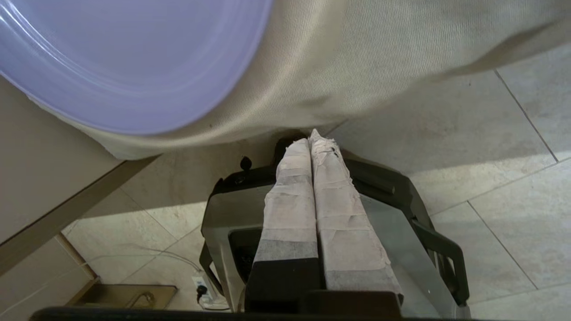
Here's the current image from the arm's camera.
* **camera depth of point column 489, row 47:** 142 millimeters
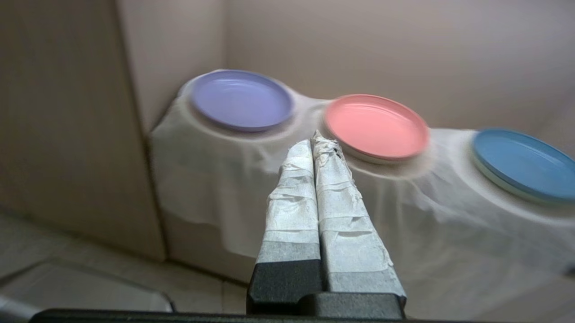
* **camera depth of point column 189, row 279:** 794 millimeters
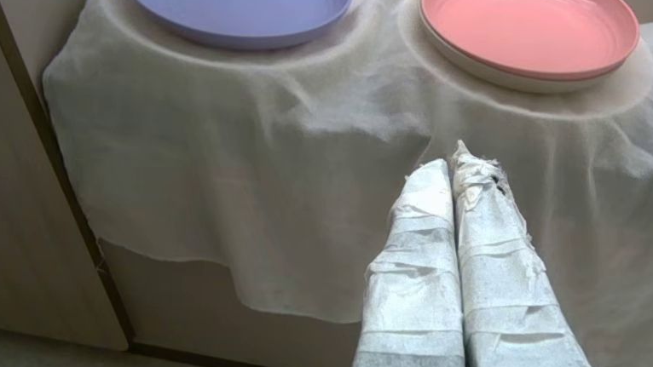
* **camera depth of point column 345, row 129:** 445 millimeters
